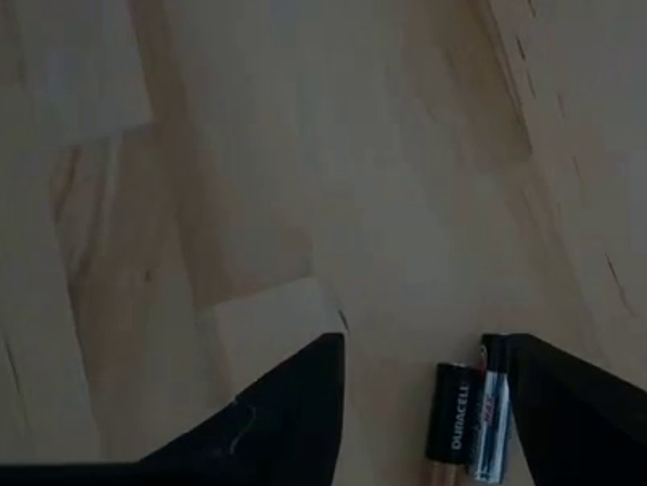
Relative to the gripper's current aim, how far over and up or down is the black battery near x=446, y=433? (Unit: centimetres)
1.3 cm to the right, 5.7 cm down
